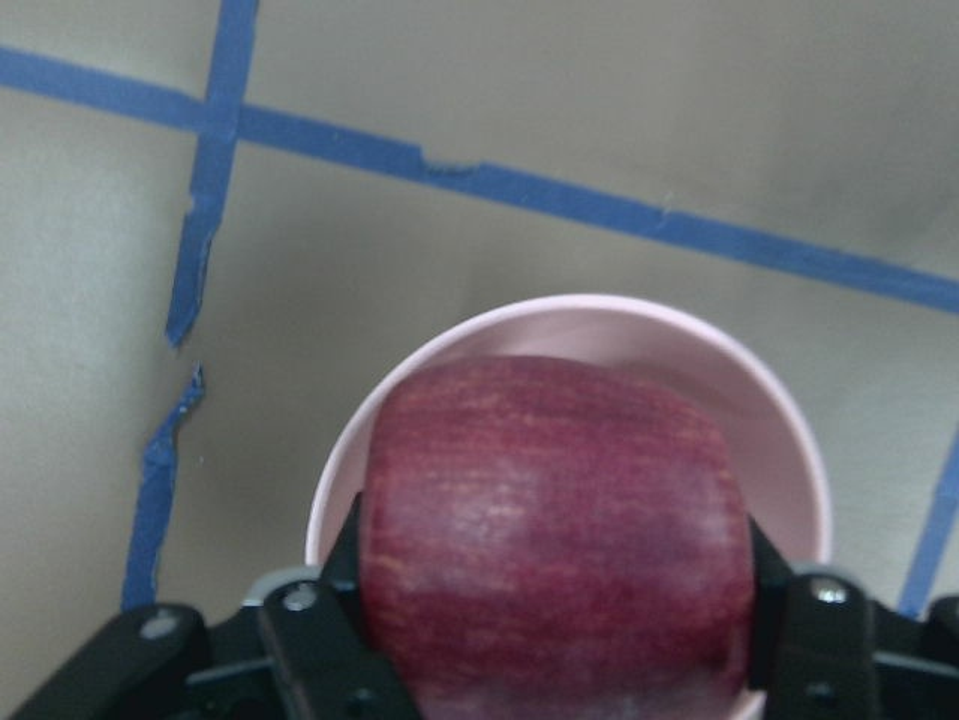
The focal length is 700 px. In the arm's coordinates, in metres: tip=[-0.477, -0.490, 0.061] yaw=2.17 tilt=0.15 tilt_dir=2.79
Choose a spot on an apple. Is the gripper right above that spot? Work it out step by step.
Apple: pixel (558, 555)
Going straight down, the gripper lands at: (542, 527)
Error right in the image ~ -0.005 m, after correcting for the viewing angle (in raw pixels, the point is right of the landing spot)
Error up in the image ~ 0.012 m, after correcting for the viewing angle (in raw pixels, the point is below the landing spot)
Image right, in the arm's axes = (cos(yaw), sin(yaw)) = (cos(2.17), sin(2.17)) = (-0.564, 0.826)
Image up, in the arm's axes = (-sin(yaw), cos(yaw)) = (-0.826, -0.564)
Move = error right * image right + error up * image up = -0.005 * (-0.564, 0.826) + 0.012 * (-0.826, -0.564) = (-0.007, -0.011) m
Goal = tip + move = (-0.477, -0.490) + (-0.007, -0.011) = (-0.484, -0.501) m
Distance to move = sqrt((-0.007)**2 + (-0.011)**2) = 0.013 m
Lined up (within 0.02 m)? 0.013 < 0.02, so yes
